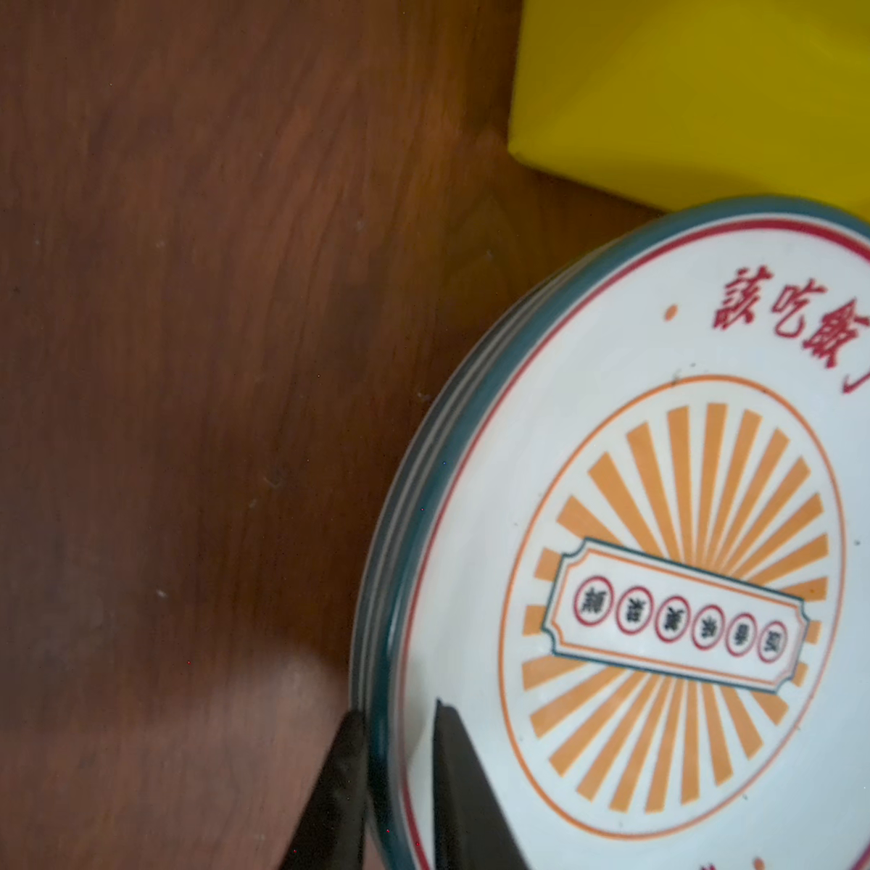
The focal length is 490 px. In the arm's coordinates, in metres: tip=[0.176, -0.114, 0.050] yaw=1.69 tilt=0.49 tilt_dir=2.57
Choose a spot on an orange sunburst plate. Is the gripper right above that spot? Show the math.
Orange sunburst plate: pixel (699, 574)
Spot straight below the gripper: (391, 719)
Error right in the picture ≈ 0.102 m
Error up in the picture ≈ 0.011 m
Picture right, in the arm's axes = (cos(yaw), sin(yaw)) = (cos(1.69), sin(1.69)) = (-0.119, 0.993)
Picture up, in the arm's axes = (-sin(yaw), cos(yaw)) = (-0.993, -0.119)
Move = error right * picture right + error up * picture up = 0.102 * (-0.119, 0.993) + 0.011 * (-0.993, -0.119) = (-0.023, 0.100) m
Goal = tip + move = (0.176, -0.114) + (-0.023, 0.100) = (0.153, -0.014) m
Length of the move = sqrt((-0.023)^2 + 0.100^2) = 0.103 m
Lined up (within 0.02 m)? 0.103 >= 0.02, so no
